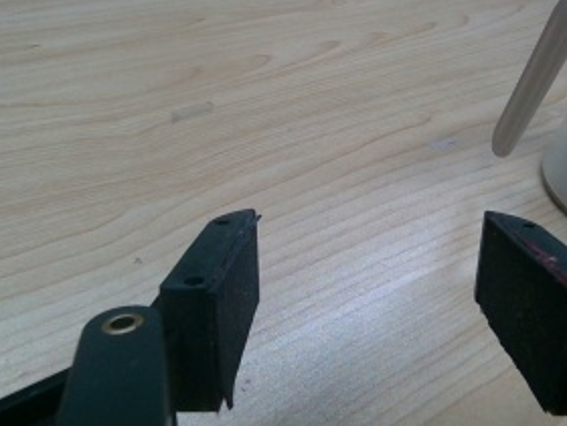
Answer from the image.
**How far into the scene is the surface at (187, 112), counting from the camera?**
22.4 cm

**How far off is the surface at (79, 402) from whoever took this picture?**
5.4 cm

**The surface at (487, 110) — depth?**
23.5 cm

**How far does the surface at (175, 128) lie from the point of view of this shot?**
21.5 cm

